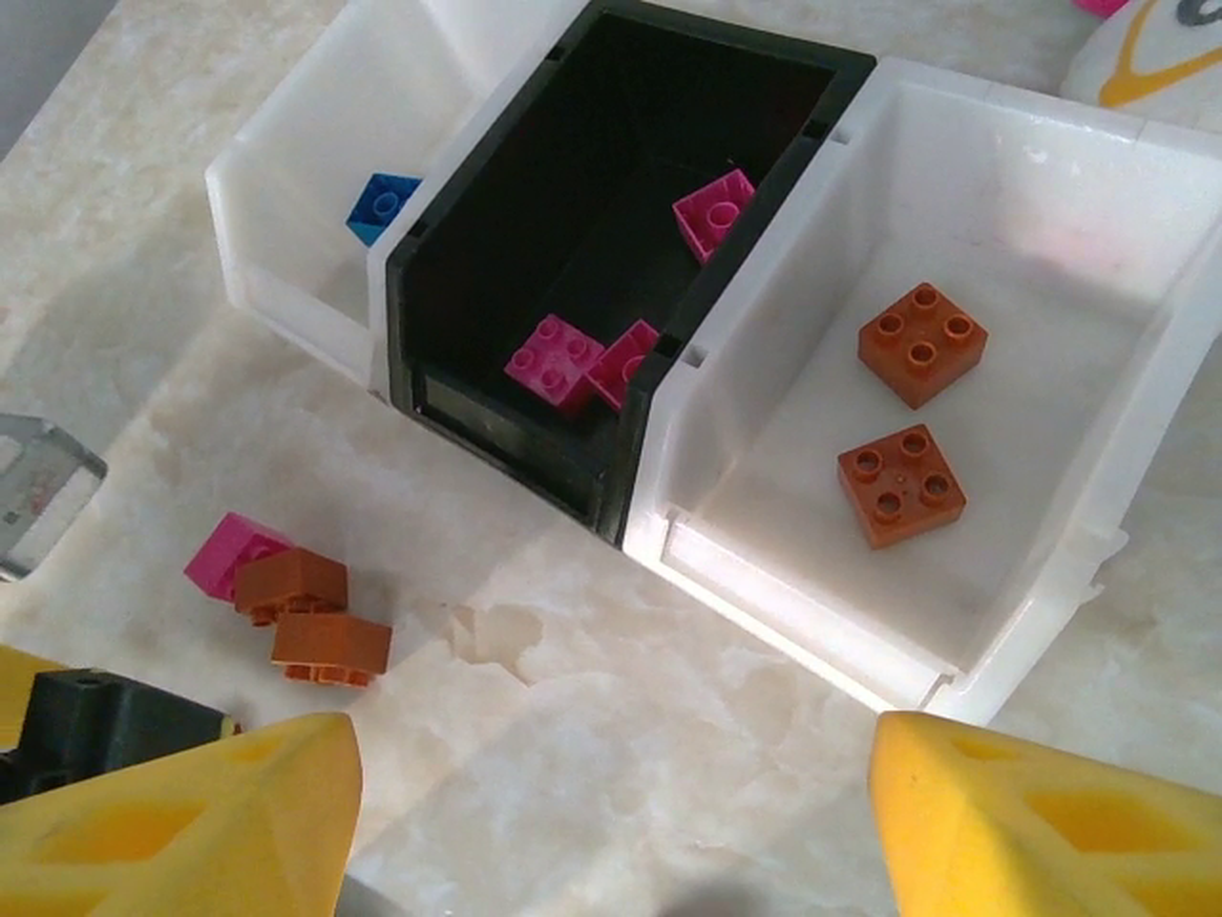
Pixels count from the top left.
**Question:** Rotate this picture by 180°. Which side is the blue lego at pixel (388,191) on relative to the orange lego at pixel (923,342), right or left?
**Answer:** Right.

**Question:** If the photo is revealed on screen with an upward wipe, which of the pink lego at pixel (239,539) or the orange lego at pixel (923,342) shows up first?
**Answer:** The pink lego.

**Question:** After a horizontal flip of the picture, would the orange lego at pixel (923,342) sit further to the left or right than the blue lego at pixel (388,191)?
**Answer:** Left.

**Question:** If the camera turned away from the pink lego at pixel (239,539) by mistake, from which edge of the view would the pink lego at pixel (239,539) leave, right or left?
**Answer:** Left.

